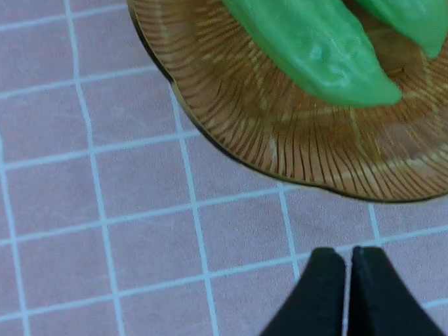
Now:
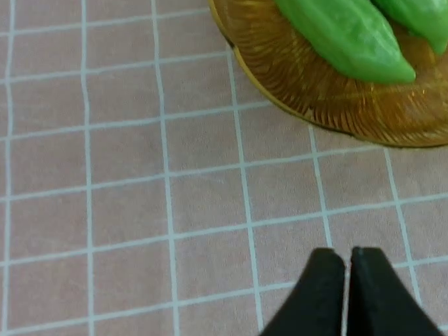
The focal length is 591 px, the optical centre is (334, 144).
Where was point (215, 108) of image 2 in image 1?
[156, 135]
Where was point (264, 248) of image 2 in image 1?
[224, 306]
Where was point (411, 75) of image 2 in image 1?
[395, 96]
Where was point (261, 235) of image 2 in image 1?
[221, 287]
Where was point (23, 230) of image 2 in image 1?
out of view
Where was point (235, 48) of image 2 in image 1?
[172, 81]
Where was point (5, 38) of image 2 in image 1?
out of view
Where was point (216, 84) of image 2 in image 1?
[155, 103]
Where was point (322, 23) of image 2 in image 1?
[280, 39]
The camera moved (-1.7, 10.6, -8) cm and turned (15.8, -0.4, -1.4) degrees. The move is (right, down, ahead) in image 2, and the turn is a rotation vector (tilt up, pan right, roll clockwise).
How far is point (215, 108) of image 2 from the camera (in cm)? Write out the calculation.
Match in image 1: (156, 135)
Lens distortion: small
With the camera's turn undone = (156, 135) rotated by (-15.8, 0.4, 1.4) degrees = (153, 297)
Disparity in y = 297 - 108 = 189 px
Pixels from centre = 297 - 144 = 153 px
Depth = (focal length * move down - pixels from centre * move ahead) / disparity = (591 * 10.6 - 153 * (-8)) / 189 = (6264.6 - (-1224)) / 189 = 7488.6 / 189 = 39.6 cm
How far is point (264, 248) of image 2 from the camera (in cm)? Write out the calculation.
Match in image 1: (224, 306)
Lens distortion: small
With the camera's turn undone = (224, 306) rotated by (-15.8, 0.4, 1.4) degrees = (208, 497)
Disparity in y = 497 - 248 = 249 px
Pixels from centre = 497 - 144 = 353 px
Depth = (focal length * move down - pixels from centre * move ahead) / disparity = (591 * 10.6 - 353 * (-8)) / 249 = (6264.6 - (-2824)) / 249 = 9088.6 / 249 = 36.5 cm
